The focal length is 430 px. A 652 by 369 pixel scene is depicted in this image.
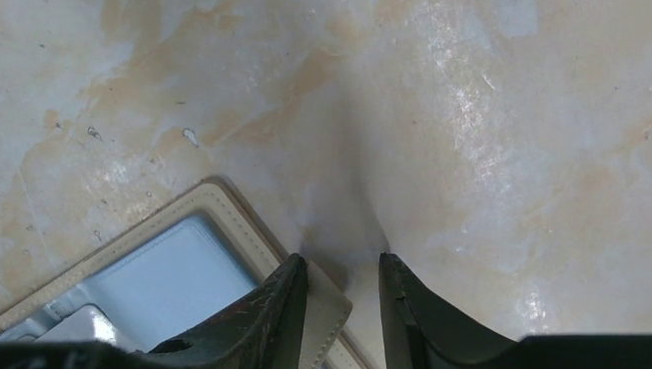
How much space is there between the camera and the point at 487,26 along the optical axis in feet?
0.410

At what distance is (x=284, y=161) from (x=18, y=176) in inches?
3.42

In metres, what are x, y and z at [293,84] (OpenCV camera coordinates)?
(-0.010, -0.030, 0.133)

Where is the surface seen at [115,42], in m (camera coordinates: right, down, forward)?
(-0.061, -0.041, 0.131)

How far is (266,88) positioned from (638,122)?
0.119 m

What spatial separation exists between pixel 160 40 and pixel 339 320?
0.355ft

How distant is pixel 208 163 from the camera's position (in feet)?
0.466

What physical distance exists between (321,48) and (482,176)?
0.216 ft

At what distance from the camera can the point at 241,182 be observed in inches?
5.66

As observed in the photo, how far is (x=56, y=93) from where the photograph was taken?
0.450ft

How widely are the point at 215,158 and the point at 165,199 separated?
23mm

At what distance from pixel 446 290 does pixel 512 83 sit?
7.5 cm

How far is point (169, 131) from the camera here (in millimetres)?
139

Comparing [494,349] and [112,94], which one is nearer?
[494,349]

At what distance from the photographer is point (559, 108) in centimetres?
13.1

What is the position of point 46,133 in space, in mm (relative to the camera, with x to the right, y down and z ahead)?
(-87, -16, 141)

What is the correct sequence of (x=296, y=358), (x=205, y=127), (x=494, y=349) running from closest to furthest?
1. (x=494, y=349)
2. (x=296, y=358)
3. (x=205, y=127)

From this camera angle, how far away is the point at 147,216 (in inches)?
5.88

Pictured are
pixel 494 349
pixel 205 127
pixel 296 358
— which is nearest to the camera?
pixel 494 349

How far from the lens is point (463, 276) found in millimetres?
152

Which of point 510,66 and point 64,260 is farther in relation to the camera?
point 64,260

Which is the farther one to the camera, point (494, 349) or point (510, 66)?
point (510, 66)

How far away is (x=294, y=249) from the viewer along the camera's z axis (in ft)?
0.496
